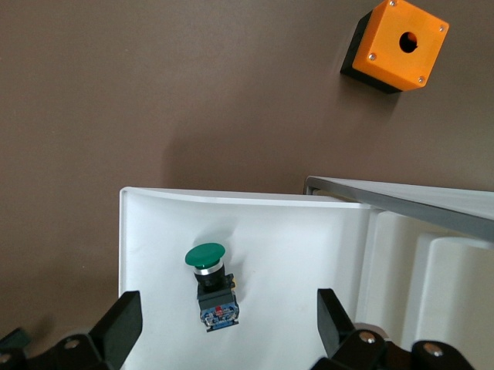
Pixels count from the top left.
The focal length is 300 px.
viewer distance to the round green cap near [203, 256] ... 28.3cm.
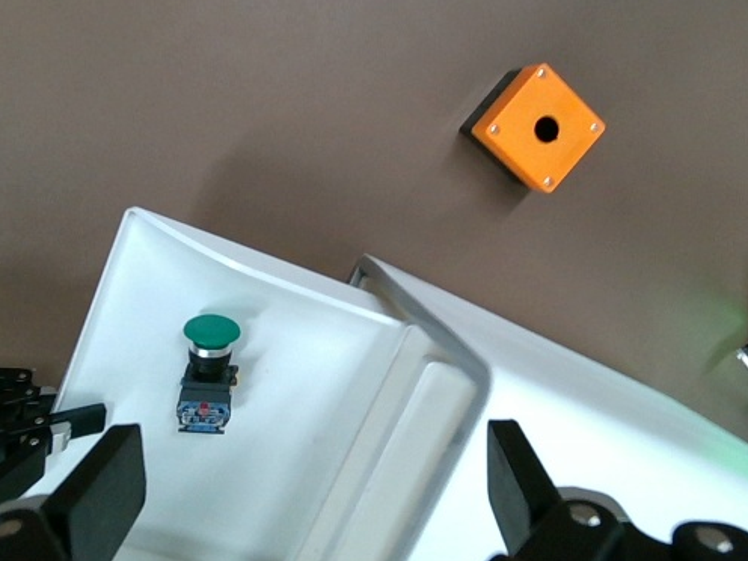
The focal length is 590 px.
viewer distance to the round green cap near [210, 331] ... 39.5cm.
